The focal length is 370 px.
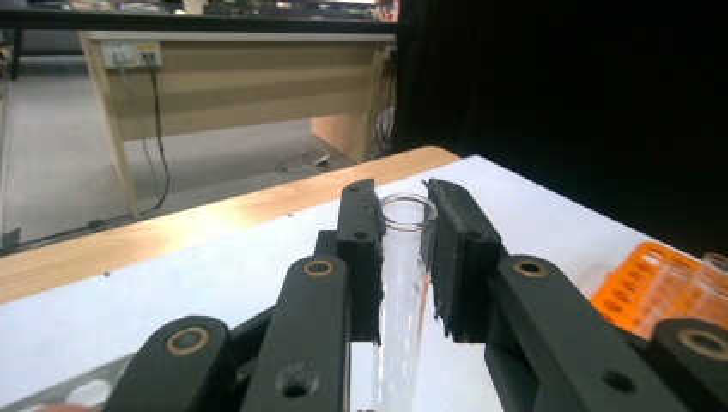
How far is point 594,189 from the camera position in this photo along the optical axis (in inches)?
44.59

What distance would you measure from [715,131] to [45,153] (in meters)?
2.720

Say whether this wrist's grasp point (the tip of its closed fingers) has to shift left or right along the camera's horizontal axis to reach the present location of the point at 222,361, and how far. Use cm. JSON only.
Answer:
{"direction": "left", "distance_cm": 3.2}

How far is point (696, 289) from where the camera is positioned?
0.892ft

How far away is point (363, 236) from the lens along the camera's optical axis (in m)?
0.084

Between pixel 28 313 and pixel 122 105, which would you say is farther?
pixel 122 105

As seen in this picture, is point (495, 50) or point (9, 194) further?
point (9, 194)

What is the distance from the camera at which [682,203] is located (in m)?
0.968

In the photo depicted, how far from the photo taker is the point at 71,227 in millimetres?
1456

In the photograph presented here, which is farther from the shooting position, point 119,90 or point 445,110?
point 445,110

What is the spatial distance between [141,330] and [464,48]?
1.429m

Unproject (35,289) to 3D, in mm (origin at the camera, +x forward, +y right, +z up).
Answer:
(355, -315, -80)

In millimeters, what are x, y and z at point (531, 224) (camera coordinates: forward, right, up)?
(514, 232, -25)

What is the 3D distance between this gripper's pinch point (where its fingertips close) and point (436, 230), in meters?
0.019

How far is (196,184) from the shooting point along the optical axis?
179.3 cm

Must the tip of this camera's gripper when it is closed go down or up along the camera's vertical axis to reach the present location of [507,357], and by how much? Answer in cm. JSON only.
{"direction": "down", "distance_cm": 2.9}

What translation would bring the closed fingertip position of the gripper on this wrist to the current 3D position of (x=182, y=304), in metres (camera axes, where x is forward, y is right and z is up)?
(0.222, -0.172, -0.087)

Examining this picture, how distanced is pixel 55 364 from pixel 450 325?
12.71 inches

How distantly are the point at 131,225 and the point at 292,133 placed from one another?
207.9 cm

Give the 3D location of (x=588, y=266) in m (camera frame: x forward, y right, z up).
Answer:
(0.445, 0.269, -0.073)

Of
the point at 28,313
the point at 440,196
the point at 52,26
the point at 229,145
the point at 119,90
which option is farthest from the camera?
the point at 229,145

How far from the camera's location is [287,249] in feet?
1.355

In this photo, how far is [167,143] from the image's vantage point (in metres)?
2.150

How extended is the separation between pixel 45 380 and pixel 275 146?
2.077 metres

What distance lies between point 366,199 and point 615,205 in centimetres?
124.3

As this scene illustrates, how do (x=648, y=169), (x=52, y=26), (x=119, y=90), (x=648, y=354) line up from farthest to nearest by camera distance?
1. (x=119, y=90)
2. (x=648, y=169)
3. (x=52, y=26)
4. (x=648, y=354)

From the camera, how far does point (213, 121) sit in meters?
1.555
